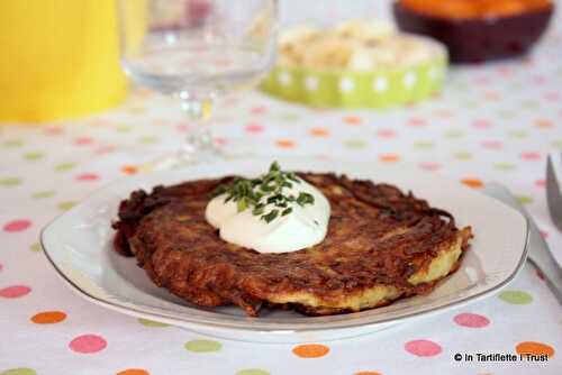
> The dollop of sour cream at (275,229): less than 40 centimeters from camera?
no
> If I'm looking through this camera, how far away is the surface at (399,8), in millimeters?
approximately 1153 millimeters
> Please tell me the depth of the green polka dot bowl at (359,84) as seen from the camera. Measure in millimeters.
approximately 1005 millimeters
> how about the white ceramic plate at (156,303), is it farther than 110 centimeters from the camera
no
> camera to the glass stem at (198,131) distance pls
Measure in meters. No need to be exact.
approximately 0.91 meters
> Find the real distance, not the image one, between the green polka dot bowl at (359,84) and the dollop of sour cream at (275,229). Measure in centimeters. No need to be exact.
approximately 40 centimeters
